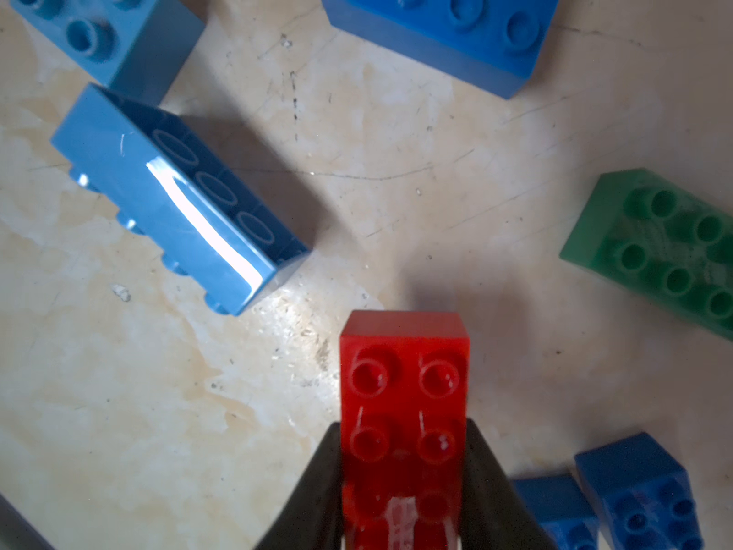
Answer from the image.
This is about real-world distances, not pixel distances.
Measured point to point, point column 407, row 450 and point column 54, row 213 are 0.15 meters apart.
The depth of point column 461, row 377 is 0.07 meters.
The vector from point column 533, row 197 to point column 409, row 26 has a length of 0.07 meters.
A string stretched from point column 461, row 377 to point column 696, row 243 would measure 0.08 meters.
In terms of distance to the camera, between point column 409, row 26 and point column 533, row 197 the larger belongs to point column 533, row 197.
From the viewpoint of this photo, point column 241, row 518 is 0.15 meters away.
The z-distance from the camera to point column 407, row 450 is 0.08 meters.
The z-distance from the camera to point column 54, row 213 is 0.13 meters.
